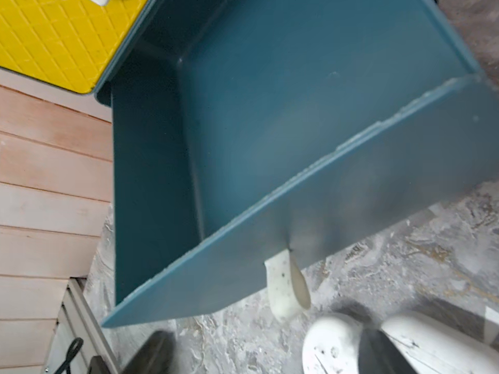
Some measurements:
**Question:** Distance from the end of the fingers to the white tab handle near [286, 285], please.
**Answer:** It measures 3.5 centimeters.

